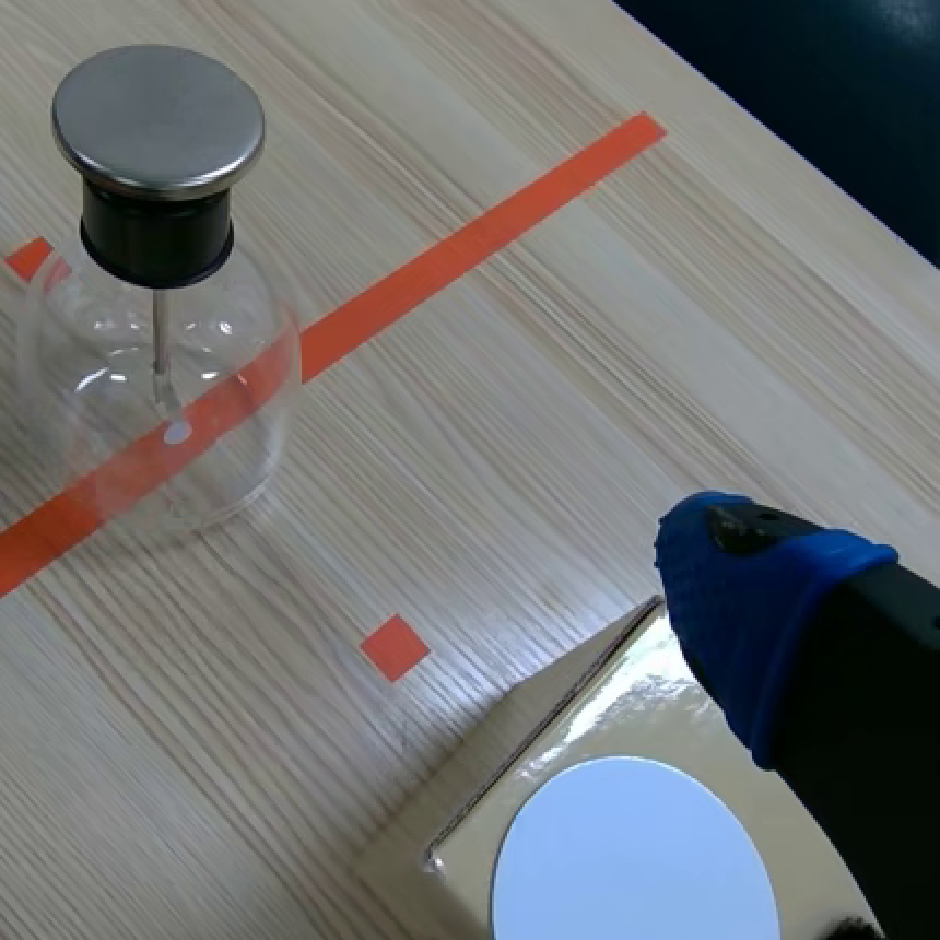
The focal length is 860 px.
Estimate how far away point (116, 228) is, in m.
0.210
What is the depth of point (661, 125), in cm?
47.9
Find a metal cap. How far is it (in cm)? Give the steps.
Pixel: (160, 123)
Endpoints: (53, 123), (263, 123)
Span in the image = 263 - 53 = 210 px
Actual span ≈ 4.8 cm
Distance = focal length × actual span / span in the image = 860 × 4.8 / 210 = 19.7 cm
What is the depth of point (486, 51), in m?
0.476
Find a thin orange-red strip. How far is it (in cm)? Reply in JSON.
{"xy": [42, 534], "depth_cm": 30.8}
